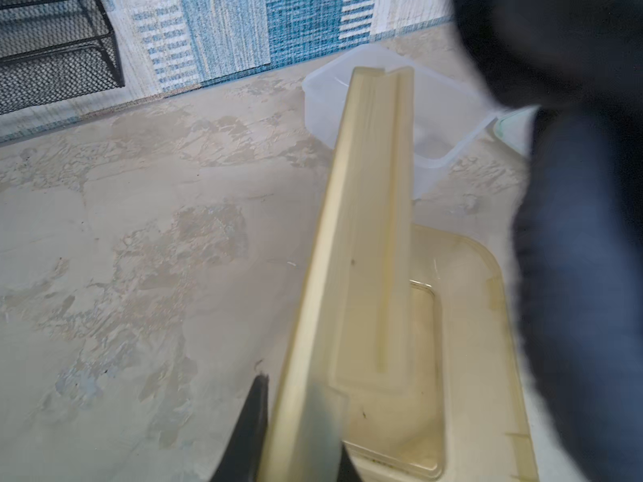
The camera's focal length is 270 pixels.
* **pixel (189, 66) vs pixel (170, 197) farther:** pixel (189, 66)
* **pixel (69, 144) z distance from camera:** 33.0 centimetres
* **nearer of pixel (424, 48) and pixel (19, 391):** pixel (19, 391)
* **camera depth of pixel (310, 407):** 6.2 centimetres
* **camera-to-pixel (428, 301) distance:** 25.2 centimetres
